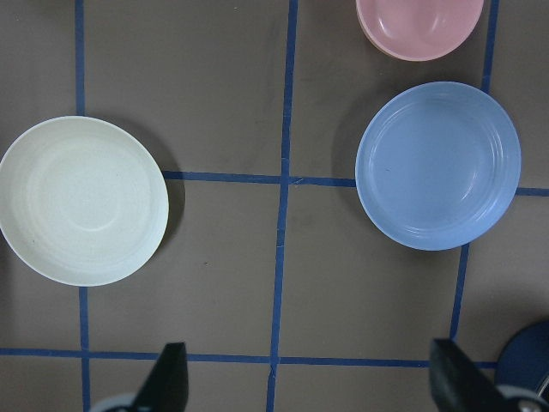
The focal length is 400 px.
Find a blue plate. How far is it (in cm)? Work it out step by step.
Pixel: (437, 172)
Edges: (437, 82), (437, 249)
Apparent span = 249 − 82 = 167 px
Real span ≈ 19.9 cm
Depth = focal length × real span / apparent span = 400 × 19.9 / 167 = 47.7 cm
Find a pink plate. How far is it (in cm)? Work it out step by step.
Pixel: (414, 30)
Edges: (364, 30), (472, 30)
Apparent span = 472 − 364 = 108 px
Real span ≈ 11.4 cm
Depth = focal length × real span / apparent span = 400 × 11.4 / 108 = 42.2 cm
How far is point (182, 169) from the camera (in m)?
0.487
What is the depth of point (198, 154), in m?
0.485
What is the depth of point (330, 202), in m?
0.500
